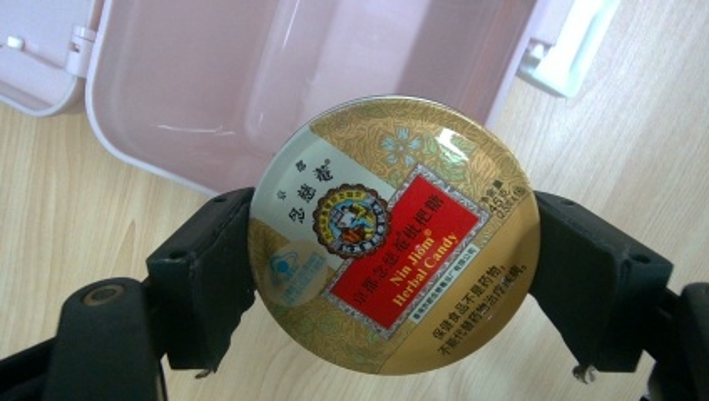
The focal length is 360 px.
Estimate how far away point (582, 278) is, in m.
0.074
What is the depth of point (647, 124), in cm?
22.7
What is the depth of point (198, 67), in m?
0.203
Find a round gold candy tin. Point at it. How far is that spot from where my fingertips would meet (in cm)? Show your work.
Where the fingertips would meet: pixel (385, 224), depth ~ 11.4 cm
Round gold candy tin: pixel (395, 223), depth ~ 8.3 cm
Ahead = object depth - fingertip depth = 8.3 - 11.4 = -3.1 cm
Right of the fingertips ~ 0.0 cm
Down from the fingertips ~ -0.2 cm
Straight-line distance = sqrt(ahead**2 + right**2 + down**2) = sqrt((-3.1)**2 + 0.0**2 + (-0.2)**2) = 3.1 cm
